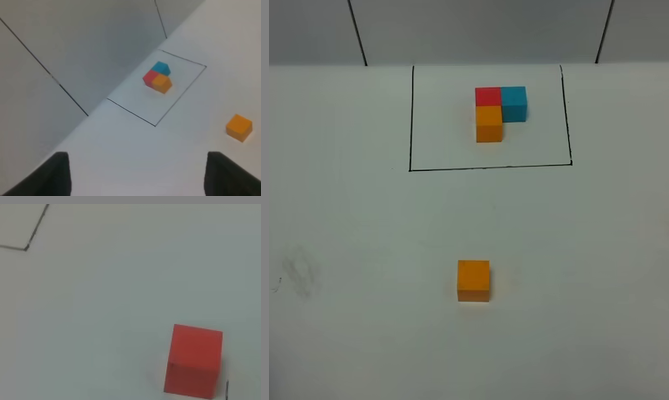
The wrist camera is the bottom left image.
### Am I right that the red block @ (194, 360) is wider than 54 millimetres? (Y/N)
N

